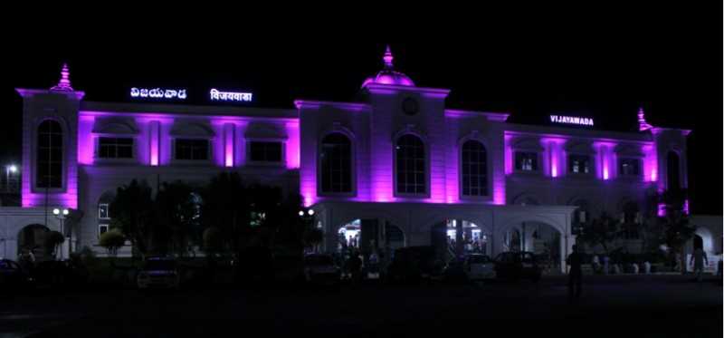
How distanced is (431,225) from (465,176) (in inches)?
282

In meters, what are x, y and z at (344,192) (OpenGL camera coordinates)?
(-1.14, -1.52, -52.22)

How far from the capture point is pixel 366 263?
44344 millimetres

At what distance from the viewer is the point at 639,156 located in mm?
62375

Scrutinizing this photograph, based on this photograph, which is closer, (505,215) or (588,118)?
(505,215)

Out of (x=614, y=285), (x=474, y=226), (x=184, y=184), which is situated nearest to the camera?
(x=614, y=285)

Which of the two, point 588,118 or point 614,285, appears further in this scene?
point 588,118

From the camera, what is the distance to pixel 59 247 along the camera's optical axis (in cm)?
4803

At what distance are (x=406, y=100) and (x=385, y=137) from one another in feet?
9.95

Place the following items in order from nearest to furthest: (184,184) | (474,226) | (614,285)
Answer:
(614,285) → (184,184) → (474,226)

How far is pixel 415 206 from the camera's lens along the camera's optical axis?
4856 cm

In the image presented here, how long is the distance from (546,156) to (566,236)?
397 inches

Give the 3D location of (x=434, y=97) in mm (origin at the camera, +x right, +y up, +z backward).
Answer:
(4886, 4795, -54125)

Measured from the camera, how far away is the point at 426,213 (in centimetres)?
4872

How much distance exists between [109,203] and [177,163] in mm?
4908

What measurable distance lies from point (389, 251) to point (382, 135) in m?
9.03

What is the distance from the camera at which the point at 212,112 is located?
52344 millimetres

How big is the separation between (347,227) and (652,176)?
83.3 feet

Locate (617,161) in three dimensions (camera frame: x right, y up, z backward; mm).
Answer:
(19513, 553, -61594)

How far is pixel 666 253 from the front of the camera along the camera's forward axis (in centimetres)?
5516

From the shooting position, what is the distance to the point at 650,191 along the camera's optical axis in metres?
61.8

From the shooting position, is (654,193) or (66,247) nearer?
(66,247)

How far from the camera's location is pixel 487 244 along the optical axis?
50000 millimetres
